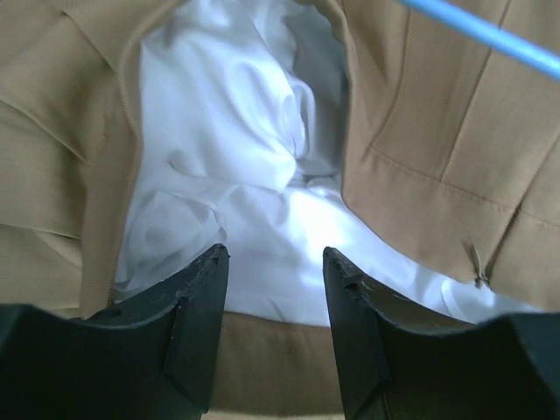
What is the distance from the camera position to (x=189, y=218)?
0.154m

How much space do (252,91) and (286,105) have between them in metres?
0.015

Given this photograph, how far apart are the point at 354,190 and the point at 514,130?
0.073 metres

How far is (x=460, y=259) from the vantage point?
0.522 feet

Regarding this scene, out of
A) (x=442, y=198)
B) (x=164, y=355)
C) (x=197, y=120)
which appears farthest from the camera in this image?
(x=442, y=198)

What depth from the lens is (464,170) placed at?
0.159 meters

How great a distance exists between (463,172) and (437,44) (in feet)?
0.206

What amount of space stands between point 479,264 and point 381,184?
58 millimetres

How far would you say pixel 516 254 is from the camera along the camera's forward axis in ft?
0.492

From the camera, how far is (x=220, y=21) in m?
0.130

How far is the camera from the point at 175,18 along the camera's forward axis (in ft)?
0.419

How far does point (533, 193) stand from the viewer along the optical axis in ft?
0.483

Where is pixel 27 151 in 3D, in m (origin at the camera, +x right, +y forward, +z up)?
(-0.122, 0.162, 0.030)

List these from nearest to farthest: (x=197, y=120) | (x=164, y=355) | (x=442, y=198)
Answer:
1. (x=164, y=355)
2. (x=197, y=120)
3. (x=442, y=198)

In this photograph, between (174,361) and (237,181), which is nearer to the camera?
(174,361)

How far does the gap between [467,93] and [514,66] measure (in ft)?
0.064

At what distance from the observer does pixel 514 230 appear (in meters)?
0.150

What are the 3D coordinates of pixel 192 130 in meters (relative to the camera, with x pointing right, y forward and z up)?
(-0.038, 0.145, 0.035)

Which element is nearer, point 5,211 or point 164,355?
point 164,355

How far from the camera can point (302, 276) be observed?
0.174 m

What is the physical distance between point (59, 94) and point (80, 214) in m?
0.060

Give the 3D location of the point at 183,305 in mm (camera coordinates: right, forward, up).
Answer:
(-24, 82, -22)

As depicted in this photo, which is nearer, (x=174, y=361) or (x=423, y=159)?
(x=174, y=361)
